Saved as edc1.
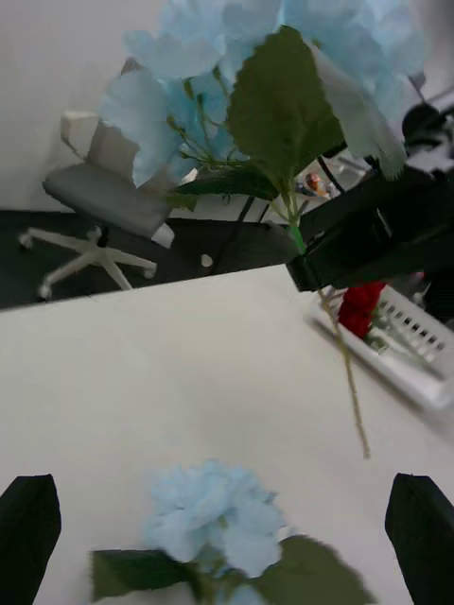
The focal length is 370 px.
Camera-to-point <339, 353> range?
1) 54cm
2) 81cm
2
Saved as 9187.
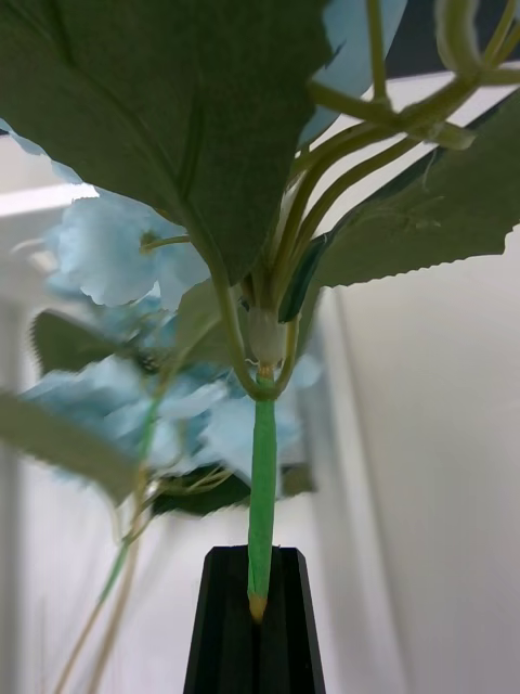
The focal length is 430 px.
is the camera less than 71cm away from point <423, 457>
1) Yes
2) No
1
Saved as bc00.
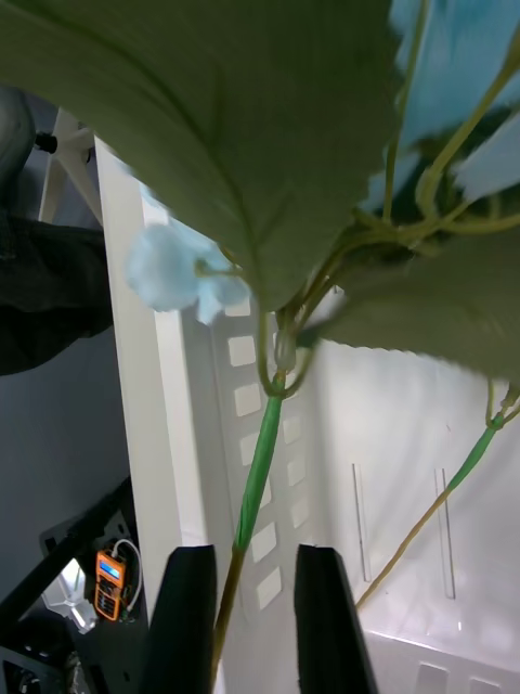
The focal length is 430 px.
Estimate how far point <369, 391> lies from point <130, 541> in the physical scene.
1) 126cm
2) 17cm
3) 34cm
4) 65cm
1
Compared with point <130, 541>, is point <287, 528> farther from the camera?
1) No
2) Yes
1
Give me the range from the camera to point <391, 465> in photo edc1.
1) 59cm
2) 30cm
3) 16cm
1
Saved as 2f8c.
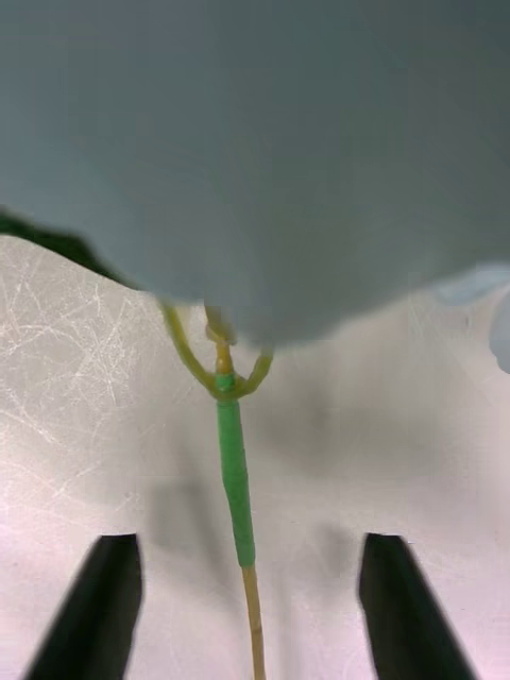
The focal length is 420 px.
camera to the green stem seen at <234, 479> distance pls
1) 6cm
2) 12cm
2
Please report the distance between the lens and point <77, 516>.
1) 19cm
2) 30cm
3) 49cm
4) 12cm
4
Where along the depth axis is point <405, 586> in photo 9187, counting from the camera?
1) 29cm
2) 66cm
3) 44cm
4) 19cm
1
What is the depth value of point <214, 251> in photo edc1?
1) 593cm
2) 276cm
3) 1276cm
2
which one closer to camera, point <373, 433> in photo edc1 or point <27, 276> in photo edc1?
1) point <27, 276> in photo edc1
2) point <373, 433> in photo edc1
2
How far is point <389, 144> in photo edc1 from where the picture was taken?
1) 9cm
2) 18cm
2
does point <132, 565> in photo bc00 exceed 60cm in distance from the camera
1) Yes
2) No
1
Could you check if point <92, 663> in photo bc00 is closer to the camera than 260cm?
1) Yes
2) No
1
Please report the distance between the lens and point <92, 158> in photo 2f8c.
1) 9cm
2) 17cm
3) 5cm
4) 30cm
1
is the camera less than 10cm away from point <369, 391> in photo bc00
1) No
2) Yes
1
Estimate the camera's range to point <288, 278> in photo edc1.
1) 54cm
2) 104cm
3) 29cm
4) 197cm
2
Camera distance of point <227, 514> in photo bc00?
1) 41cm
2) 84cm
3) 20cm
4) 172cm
3
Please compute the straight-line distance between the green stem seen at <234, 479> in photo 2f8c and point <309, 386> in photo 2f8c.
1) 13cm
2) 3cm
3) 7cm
2
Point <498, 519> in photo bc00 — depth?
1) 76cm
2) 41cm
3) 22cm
3
